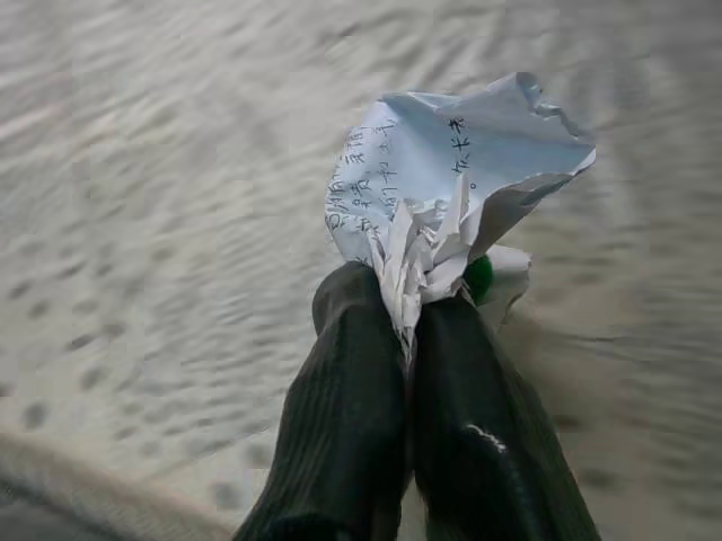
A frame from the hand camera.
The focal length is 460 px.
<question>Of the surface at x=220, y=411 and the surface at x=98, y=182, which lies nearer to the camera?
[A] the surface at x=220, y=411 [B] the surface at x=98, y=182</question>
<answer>A</answer>
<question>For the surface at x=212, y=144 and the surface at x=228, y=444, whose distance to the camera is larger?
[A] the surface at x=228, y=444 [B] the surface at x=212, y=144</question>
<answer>B</answer>
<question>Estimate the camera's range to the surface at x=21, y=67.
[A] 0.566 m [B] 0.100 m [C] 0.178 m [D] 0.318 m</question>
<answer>D</answer>
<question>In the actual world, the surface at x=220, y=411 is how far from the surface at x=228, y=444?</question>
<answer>0.010 m</answer>
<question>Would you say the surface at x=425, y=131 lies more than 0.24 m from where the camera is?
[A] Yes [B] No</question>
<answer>B</answer>
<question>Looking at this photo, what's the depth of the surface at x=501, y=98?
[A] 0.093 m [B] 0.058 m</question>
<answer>A</answer>
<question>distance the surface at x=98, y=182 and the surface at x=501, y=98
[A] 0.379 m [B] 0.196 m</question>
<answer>B</answer>
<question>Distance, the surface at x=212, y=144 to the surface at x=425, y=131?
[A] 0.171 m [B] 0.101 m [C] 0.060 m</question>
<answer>A</answer>
